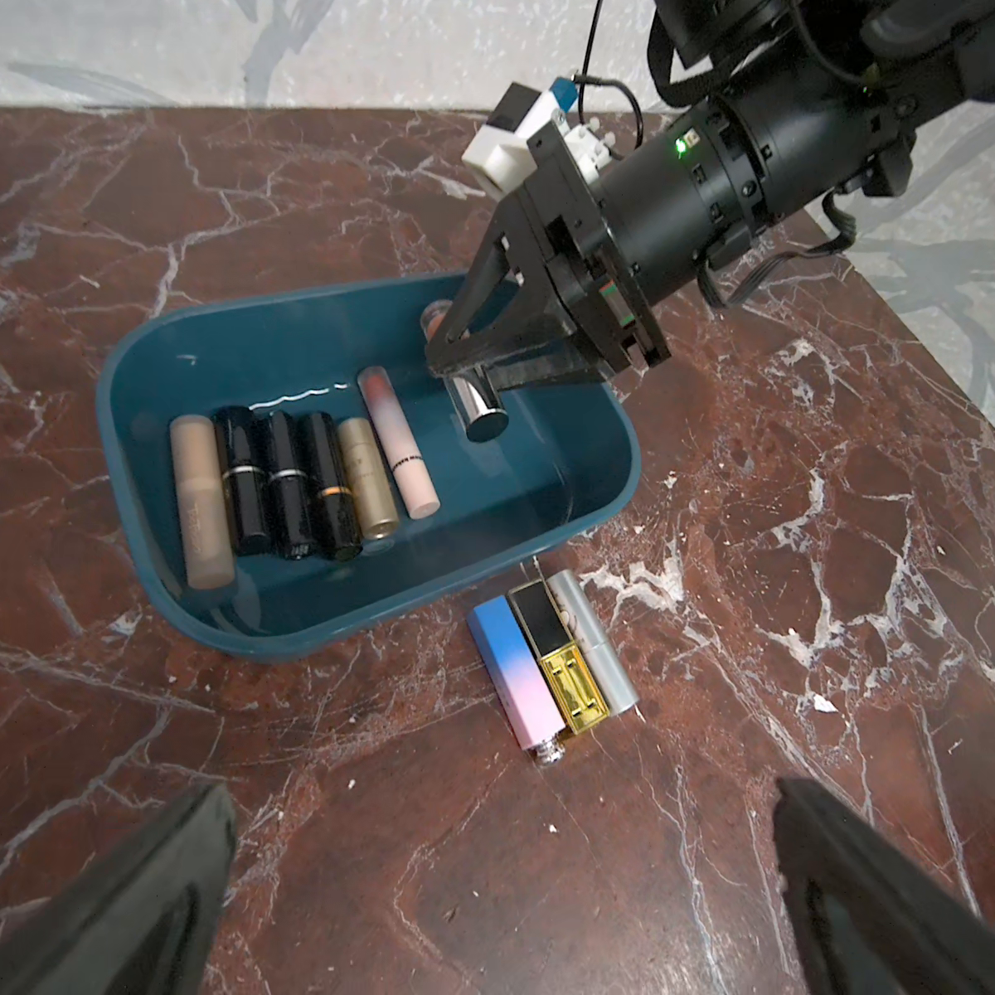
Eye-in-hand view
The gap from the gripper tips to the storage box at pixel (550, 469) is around 280mm.
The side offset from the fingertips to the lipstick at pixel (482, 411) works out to 7mm left.
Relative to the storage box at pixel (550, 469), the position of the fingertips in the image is lower.
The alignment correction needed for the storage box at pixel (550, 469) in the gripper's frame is 34mm right and 63mm down.
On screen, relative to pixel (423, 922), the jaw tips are higher.
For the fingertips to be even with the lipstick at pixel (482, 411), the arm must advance 199mm.
